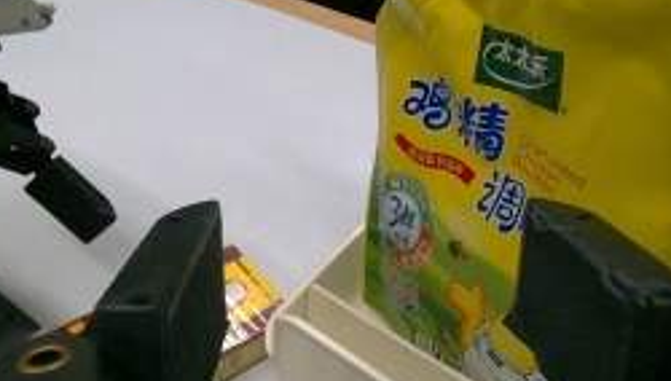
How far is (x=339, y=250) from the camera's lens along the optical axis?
0.28m

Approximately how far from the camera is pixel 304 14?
2.044 ft

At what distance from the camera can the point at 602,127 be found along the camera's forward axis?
0.531ft

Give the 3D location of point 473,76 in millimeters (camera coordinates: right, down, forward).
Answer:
(46, -38, 197)

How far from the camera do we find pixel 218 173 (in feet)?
1.31

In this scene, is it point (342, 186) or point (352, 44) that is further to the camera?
point (352, 44)

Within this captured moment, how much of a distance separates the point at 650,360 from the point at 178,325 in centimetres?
5.8

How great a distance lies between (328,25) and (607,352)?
0.56 metres

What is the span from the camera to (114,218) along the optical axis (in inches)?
11.12

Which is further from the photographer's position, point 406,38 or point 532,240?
point 406,38

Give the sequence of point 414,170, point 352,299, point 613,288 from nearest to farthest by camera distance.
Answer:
point 613,288, point 414,170, point 352,299

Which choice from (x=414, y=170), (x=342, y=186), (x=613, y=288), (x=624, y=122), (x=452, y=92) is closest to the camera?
(x=613, y=288)

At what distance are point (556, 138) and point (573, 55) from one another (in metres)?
0.03

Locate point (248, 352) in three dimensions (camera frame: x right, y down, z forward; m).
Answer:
(-0.042, 0.079, 0.281)

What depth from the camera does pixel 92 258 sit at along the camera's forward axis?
0.34m

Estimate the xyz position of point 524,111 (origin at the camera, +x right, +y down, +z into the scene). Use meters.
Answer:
(0.060, -0.025, 0.188)

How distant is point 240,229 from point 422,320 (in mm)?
145

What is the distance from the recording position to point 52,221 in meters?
0.36

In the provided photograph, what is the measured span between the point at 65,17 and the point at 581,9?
53.8cm

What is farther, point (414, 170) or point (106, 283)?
point (106, 283)

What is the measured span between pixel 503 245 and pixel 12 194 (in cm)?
31.7

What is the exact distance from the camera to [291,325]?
0.21 meters

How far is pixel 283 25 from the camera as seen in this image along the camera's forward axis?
0.57 metres
